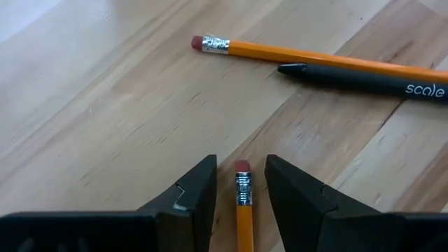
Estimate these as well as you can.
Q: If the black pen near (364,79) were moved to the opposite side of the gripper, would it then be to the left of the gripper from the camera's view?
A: Yes
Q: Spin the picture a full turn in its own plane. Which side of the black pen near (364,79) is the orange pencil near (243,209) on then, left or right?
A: Left
